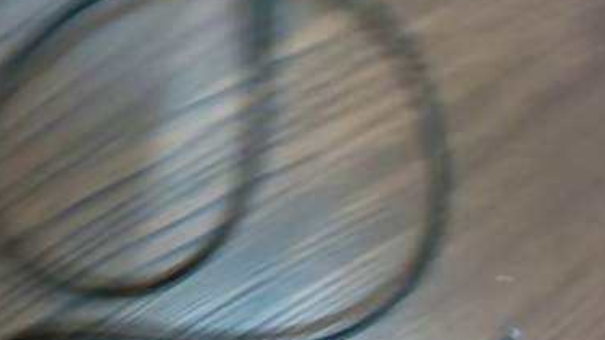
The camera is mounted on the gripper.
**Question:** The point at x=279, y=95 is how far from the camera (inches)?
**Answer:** around 7.6 inches

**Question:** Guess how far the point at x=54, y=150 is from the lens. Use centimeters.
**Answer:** around 16.5 centimeters

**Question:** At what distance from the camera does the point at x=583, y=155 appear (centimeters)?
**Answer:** around 25.4 centimeters

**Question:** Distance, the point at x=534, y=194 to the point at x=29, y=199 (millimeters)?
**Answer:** around 209 millimeters

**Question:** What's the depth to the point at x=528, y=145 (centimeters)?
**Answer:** around 24.1 centimeters

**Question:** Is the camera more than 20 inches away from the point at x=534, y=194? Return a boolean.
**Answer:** false

